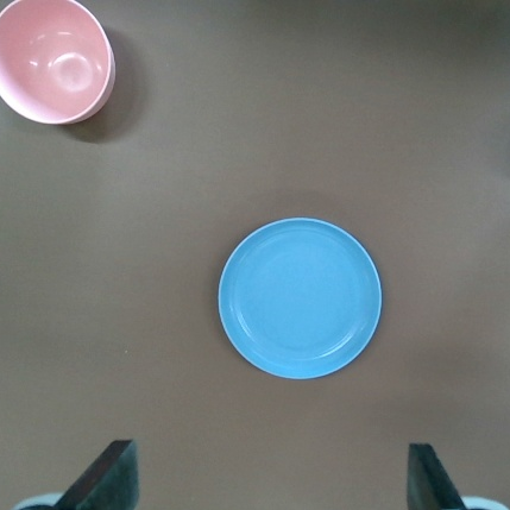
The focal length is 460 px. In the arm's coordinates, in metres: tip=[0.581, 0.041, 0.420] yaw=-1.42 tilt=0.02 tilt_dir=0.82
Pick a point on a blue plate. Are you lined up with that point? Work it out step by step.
Blue plate: at (300, 285)
Going straight down, the gripper lands at: (299, 301)
Offset right in the picture ≈ 0.000 m
Offset up in the picture ≈ 0.019 m
Picture right, in the arm's axes = (cos(yaw), sin(yaw)) = (cos(-1.42), sin(-1.42)) = (0.150, -0.989)
Picture up, in the arm's axes = (-sin(yaw), cos(yaw)) = (0.989, 0.150)
Move = offset right × picture right + offset up × picture up = 0.000 × (0.150, -0.989) + 0.019 × (0.989, 0.150) = (0.019, 0.003) m
Target = tip + move = (0.581, 0.041) + (0.019, 0.003) = (0.600, 0.044) m
Distance to move = √(0.019² + 0.003²) = 0.019 m
Lined up (within 0.02 m)? 0.019 < 0.02, so yes
